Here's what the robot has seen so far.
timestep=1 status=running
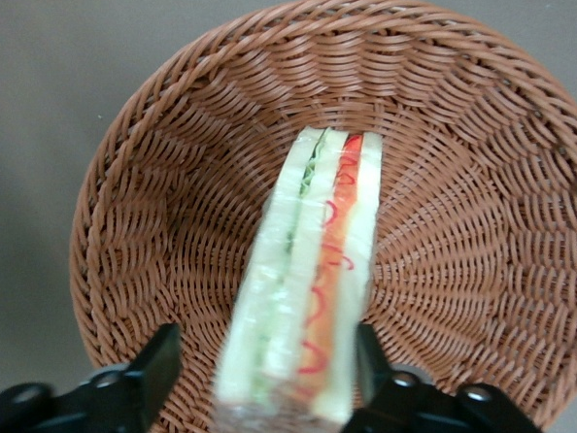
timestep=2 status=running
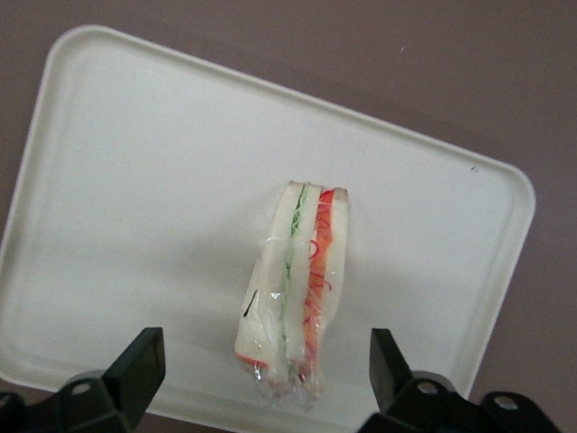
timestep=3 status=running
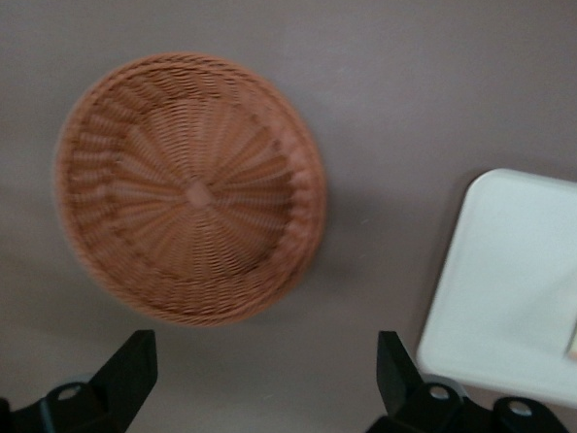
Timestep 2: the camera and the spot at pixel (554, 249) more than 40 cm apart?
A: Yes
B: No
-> B: No
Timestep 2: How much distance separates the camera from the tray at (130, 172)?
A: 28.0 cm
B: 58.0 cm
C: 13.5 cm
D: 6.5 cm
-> A: 28.0 cm
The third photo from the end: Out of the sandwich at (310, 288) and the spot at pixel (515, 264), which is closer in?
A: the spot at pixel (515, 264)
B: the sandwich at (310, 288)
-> B: the sandwich at (310, 288)
